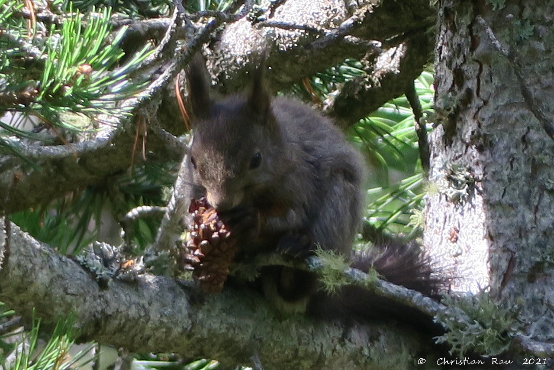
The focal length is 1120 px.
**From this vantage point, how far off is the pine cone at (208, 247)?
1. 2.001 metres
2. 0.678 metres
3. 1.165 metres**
2. 0.678 metres

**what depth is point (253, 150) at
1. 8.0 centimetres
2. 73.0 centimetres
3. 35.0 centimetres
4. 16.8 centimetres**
2. 73.0 centimetres

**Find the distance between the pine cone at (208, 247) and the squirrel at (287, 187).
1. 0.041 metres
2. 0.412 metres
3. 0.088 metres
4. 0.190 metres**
3. 0.088 metres

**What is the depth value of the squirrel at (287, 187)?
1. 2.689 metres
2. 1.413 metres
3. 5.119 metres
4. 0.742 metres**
4. 0.742 metres

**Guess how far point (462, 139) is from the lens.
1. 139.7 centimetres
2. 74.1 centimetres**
2. 74.1 centimetres

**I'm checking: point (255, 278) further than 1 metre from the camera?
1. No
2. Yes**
1. No

